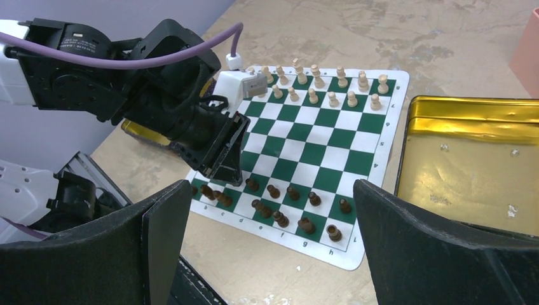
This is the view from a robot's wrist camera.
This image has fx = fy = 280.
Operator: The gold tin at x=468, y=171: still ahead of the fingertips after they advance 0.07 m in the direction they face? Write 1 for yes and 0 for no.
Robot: 1
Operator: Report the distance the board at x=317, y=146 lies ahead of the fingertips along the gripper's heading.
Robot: approx. 0.212 m
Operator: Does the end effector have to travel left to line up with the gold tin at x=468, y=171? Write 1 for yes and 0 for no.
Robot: 0
